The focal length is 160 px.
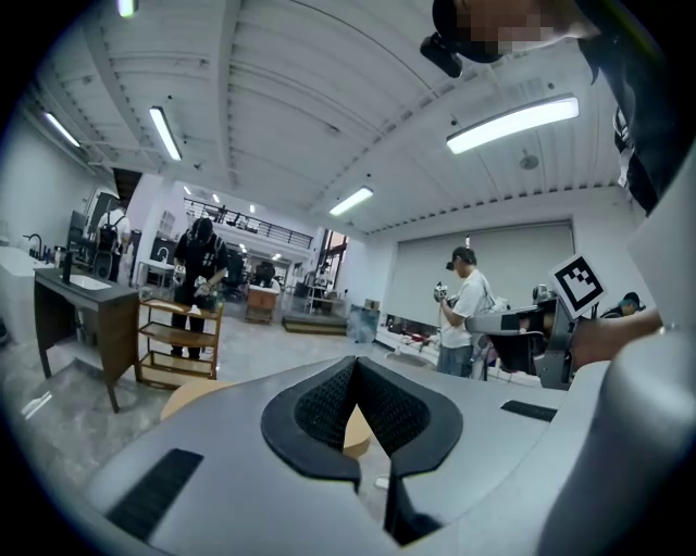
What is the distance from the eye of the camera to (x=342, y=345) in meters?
3.045

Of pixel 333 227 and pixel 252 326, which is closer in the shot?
pixel 252 326

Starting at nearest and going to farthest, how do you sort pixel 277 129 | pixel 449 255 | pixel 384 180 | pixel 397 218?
pixel 277 129 < pixel 384 180 < pixel 449 255 < pixel 397 218

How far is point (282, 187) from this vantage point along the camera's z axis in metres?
2.885

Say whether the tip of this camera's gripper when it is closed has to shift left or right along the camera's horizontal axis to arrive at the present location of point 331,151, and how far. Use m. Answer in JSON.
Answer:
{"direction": "left", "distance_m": 0.289}

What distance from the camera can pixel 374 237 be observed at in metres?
4.394

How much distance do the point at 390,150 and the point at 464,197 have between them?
1458mm

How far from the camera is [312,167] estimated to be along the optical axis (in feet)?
7.457

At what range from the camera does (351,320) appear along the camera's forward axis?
3.694m

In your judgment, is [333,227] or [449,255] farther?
[333,227]

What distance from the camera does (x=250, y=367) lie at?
5.073 ft

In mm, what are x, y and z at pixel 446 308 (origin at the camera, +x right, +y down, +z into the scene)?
(744, 262, 1181)

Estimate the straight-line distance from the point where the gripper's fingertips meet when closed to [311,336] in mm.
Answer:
3473

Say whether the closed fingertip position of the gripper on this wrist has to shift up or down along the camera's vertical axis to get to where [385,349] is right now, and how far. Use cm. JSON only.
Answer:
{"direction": "down", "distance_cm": 152.4}

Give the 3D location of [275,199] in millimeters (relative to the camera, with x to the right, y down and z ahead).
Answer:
(-1746, -1759, 3368)

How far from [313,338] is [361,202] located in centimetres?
286.5

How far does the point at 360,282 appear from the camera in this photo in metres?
4.515

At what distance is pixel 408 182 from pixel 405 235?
141.7cm

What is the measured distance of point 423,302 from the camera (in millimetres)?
3094

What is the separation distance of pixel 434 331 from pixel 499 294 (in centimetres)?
129.9

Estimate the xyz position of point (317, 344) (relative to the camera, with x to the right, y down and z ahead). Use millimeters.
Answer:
(-637, 1262, 2829)

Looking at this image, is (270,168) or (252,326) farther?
(252,326)

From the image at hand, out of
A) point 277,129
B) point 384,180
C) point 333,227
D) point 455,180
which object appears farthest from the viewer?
point 333,227

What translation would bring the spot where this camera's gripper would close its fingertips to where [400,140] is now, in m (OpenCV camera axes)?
(0.496, -1.460, 1.273)

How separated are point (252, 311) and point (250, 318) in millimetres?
180

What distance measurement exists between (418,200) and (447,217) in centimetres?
66.8

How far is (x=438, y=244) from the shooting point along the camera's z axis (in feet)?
9.972
